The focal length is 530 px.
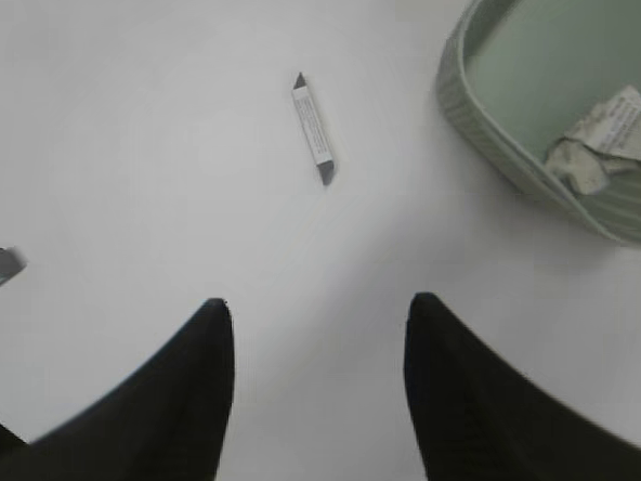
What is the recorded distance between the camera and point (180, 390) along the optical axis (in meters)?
0.083

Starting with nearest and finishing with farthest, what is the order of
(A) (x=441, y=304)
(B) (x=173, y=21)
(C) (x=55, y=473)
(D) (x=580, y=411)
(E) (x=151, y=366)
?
(C) (x=55, y=473) < (E) (x=151, y=366) < (A) (x=441, y=304) < (B) (x=173, y=21) < (D) (x=580, y=411)

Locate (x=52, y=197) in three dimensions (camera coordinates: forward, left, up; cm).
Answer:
(31.0, 15.4, 2.5)

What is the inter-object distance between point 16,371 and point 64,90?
16.7 cm

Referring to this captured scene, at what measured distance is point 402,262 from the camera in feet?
1.046

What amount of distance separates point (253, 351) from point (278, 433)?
0.054 meters

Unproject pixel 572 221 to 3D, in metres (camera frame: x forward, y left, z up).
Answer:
(0.318, -0.151, 0.011)

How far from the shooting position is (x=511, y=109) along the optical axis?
31.1cm

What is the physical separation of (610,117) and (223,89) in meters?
0.217

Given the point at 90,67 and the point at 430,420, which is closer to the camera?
the point at 430,420

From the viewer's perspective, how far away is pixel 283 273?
31.8 cm

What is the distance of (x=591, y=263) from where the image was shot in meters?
0.321

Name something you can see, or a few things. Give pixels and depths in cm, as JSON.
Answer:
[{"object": "waste paper", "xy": [614, 134], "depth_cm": 29.2}]

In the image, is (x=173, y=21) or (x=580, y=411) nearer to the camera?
(x=173, y=21)

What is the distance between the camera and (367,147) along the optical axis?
12.22 inches

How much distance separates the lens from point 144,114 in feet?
1.003

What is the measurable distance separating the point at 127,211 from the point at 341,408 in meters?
0.174

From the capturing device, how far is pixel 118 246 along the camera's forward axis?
0.314 m
